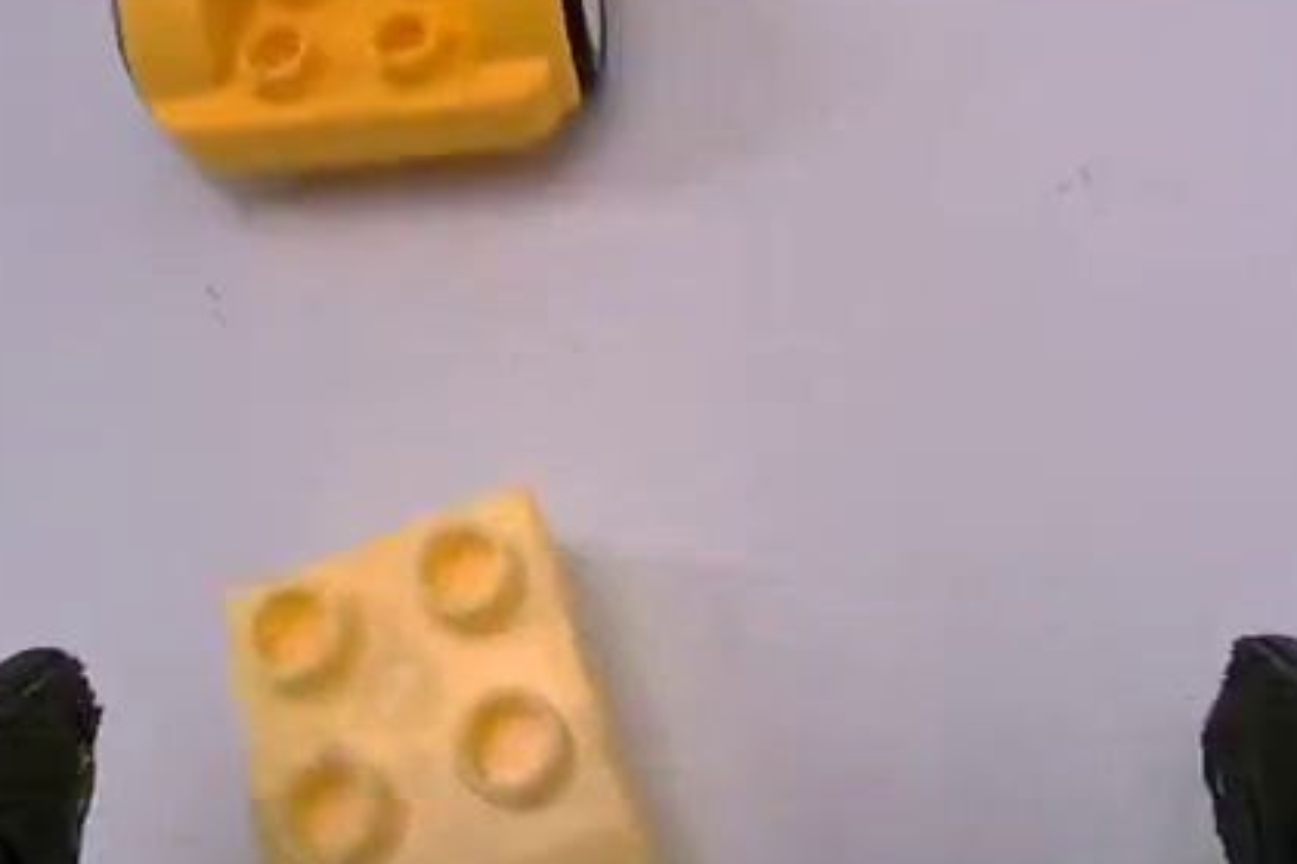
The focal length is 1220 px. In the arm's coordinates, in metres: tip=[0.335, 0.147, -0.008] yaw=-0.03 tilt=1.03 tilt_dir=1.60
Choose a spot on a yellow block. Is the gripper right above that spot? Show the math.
Yellow block: pixel (468, 831)
Spot straight below the gripper: (694, 788)
Gap right in the picture ~ -0.017 m
Gap up in the picture ~ -0.007 m
Picture right, in the arm's axes = (cos(yaw), sin(yaw)) = (cos(-0.03), sin(-0.03)) = (1.000, -0.030)
Picture up, in the arm's axes = (-sin(yaw), cos(yaw)) = (0.030, 1.000)
Move = gap right * picture right + gap up * picture up = -0.017 * (1.000, -0.030) + (-0.007) * (0.030, 1.000) = (-0.017, -0.006) m
Goal = tip + move = (0.335, 0.147) + (-0.017, -0.006) = (0.318, 0.141) m
Length of the move = sqrt((-0.017)**2 + (-0.006)**2) = 0.018 m
Lined up (within 0.02 m)? 0.018 < 0.02, so yes
